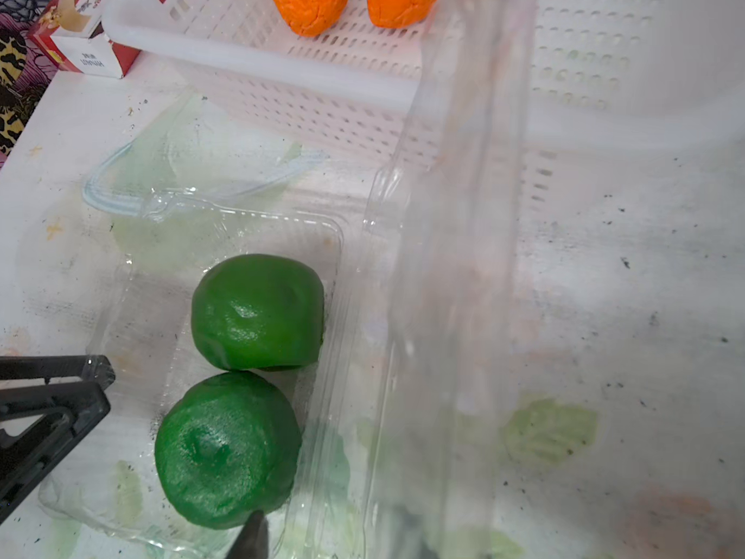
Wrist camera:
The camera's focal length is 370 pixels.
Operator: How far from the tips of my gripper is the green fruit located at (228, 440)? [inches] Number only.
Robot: 4.0
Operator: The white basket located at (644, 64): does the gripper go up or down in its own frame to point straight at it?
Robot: up
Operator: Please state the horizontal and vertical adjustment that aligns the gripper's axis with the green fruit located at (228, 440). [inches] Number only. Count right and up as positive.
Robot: (-2.0, -1.9)
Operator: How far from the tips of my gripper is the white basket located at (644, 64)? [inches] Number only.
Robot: 11.9
